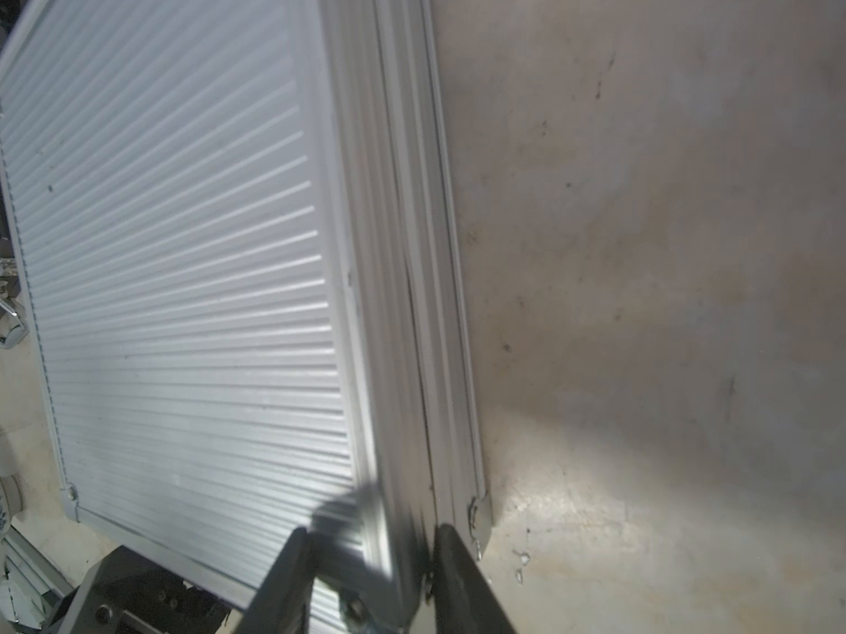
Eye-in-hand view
Is the gripper going to be short of the small silver case seen at <175, 256> even after moving 1 in in the direction it points? Write 1 for yes and 0 for no.

1

Should the TCP slide left or right to align with the small silver case seen at <175, 256>?

left

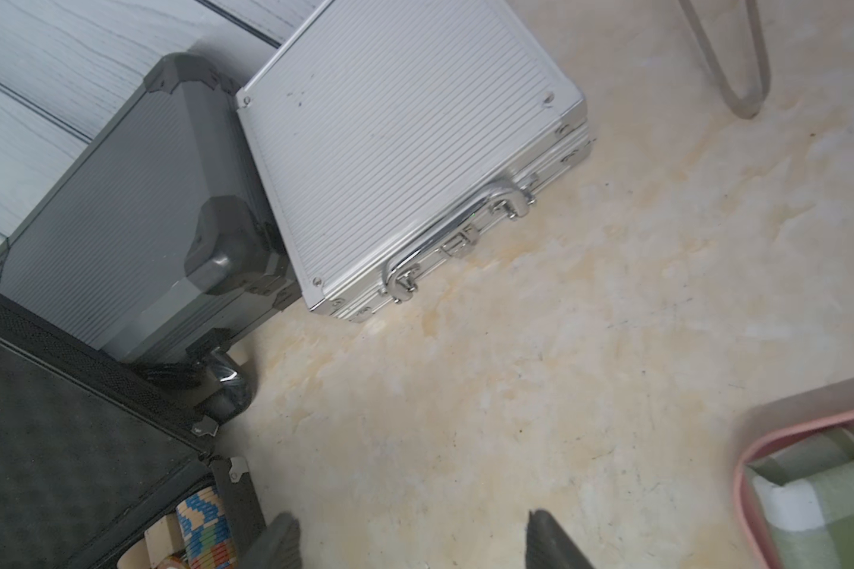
Is the gripper going to be short of the small silver case seen at <396, 119> even after moving 6 in in the direction it points? Write 1 for yes and 0 for no.

1

Should the TCP slide left or right to align with the dark-grey ribbed case seen at <131, 223>?

left

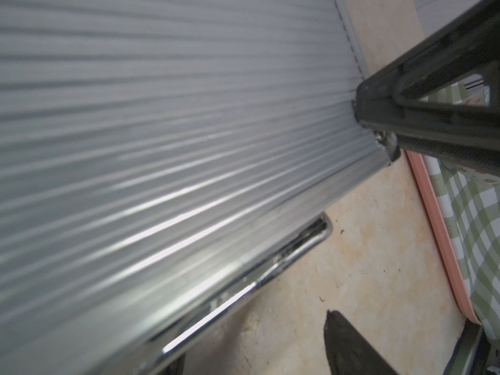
Is the gripper going to be short of the green-check cloth seen at <478, 233> even after moving 3 in in the direction it points? Write 1 for yes and 0 for no.

1

Should the TCP slide left or right to align with the green-check cloth seen at <478, 233>?

right

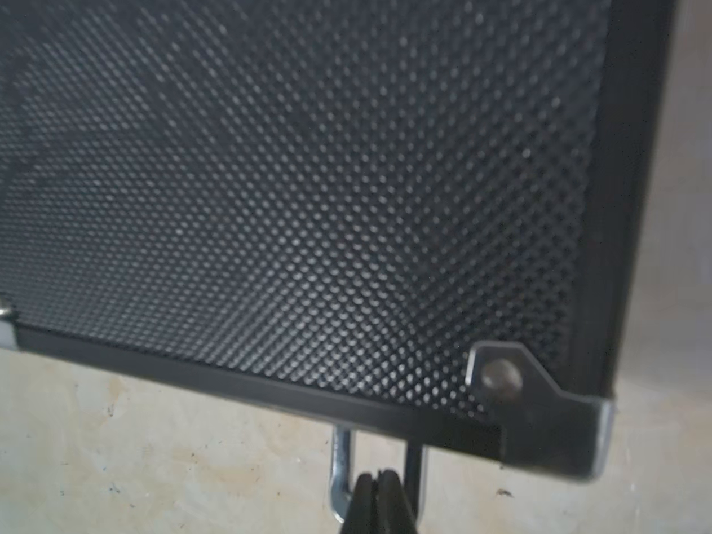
Should the TCP slide left or right to align with the chrome loop-shaped fitting seen at <343, 468>?

left

